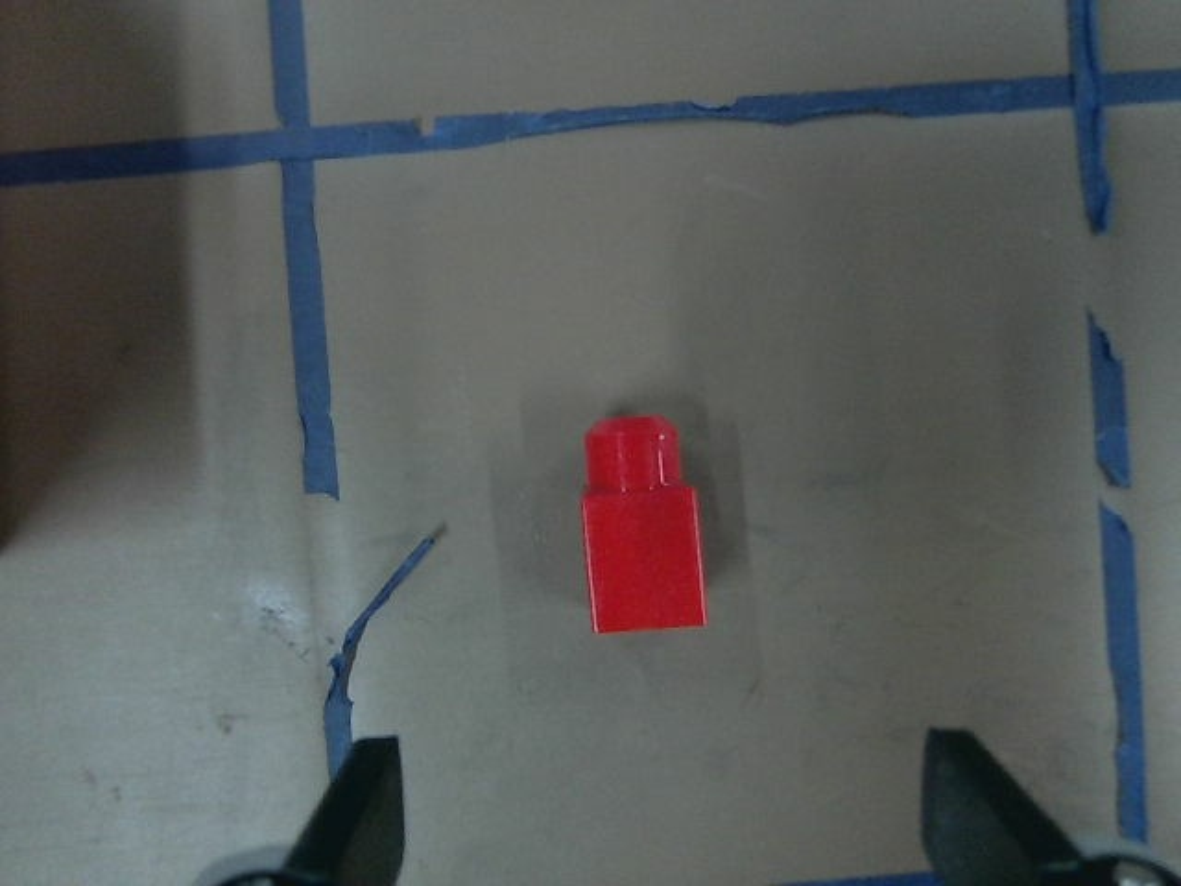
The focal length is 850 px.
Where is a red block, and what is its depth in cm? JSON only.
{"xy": [641, 530], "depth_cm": 22.8}
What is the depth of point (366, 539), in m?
0.26
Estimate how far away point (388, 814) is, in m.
0.14
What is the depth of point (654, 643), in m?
0.26
